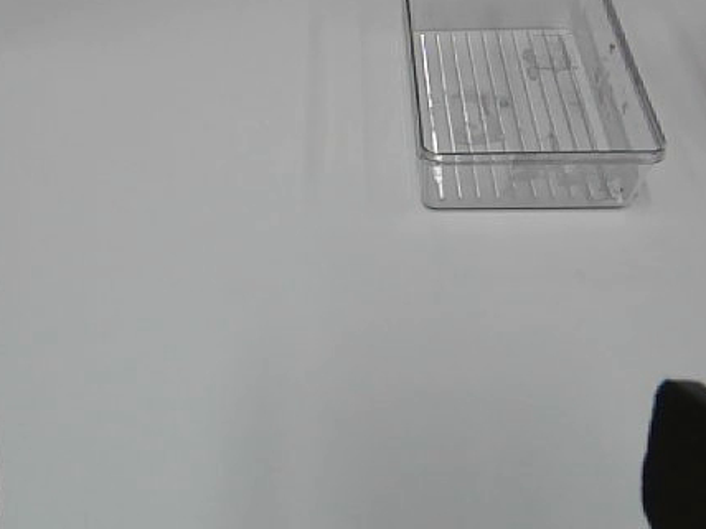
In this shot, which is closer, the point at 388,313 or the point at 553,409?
the point at 553,409

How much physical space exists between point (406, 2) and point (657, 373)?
0.28 meters

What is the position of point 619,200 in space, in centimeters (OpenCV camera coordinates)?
(15.4, -3.8, 48.0)

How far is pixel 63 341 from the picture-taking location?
1.363ft

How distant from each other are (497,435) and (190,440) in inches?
5.66

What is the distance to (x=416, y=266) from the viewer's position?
1.484ft

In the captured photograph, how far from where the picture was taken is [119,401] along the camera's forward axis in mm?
396

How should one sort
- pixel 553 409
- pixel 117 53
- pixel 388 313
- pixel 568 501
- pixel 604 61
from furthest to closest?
pixel 117 53 > pixel 604 61 > pixel 388 313 > pixel 553 409 > pixel 568 501

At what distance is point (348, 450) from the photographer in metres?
0.38

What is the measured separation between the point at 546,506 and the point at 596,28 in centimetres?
31.7

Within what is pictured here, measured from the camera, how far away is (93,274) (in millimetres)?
442

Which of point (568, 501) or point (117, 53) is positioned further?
point (117, 53)

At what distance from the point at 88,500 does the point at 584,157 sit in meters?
0.30

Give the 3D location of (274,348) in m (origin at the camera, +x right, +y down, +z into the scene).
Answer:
(-0.040, 0.043, 0.416)

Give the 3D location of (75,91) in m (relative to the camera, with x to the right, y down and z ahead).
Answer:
(-0.187, -0.116, 0.537)

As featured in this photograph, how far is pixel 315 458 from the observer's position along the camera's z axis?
0.38 m

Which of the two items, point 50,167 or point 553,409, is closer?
point 553,409

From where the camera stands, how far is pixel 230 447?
15.05 inches

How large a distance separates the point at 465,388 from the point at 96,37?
36.9 centimetres

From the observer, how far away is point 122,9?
595 mm

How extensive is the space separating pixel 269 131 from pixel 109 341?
17.6 centimetres

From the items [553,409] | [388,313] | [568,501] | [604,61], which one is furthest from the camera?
[604,61]

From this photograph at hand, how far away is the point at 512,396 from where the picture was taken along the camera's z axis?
403mm
